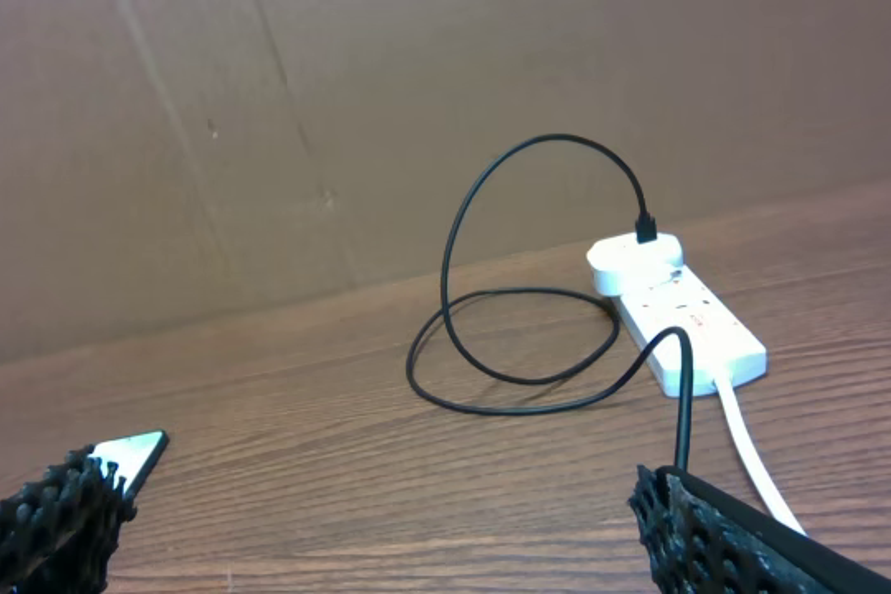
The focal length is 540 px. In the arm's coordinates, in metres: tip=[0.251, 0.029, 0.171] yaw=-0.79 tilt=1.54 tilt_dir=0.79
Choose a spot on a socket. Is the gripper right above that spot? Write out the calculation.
Socket: at (698, 320)
Where the gripper would land: below the image
Error right in the image ≈ 0.181 m
Error up in the image ≈ 0.263 m
Image right, in the arm's axes = (cos(yaw), sin(yaw)) = (cos(-0.79), sin(-0.79)) = (0.704, -0.710)
Image up, in the arm's axes = (-sin(yaw), cos(yaw)) = (0.710, 0.704)
Move = error right * image right + error up * image up = 0.181 * (0.704, -0.710) + 0.263 * (0.710, 0.704) = (0.314, 0.057) m
New position = tip + move = (0.251, 0.029) + (0.314, 0.057) = (0.565, 0.086) m
Distance to move = sqrt(0.314^2 + 0.057^2) = 0.319 m
Lined up (within 0.02 m)? 0.319 >= 0.02, so no
